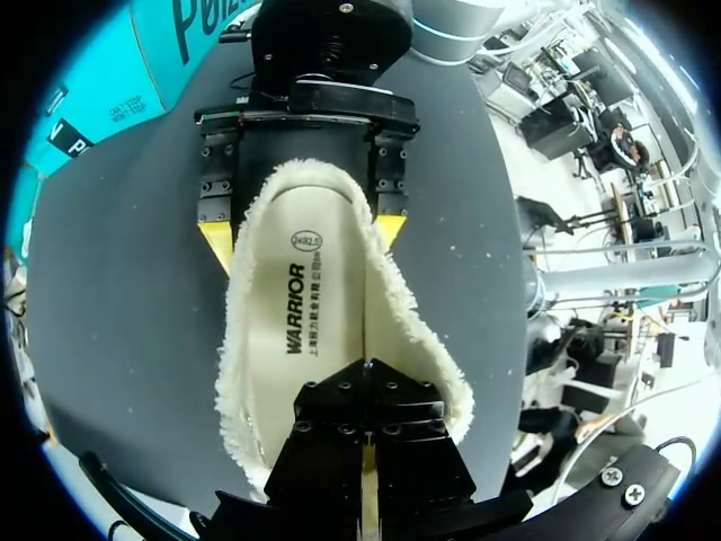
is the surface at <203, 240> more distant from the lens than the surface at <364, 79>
yep
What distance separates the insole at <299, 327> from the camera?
12.7 cm
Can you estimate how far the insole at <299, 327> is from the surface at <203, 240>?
9.1 cm
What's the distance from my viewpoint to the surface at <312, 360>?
12.9 cm
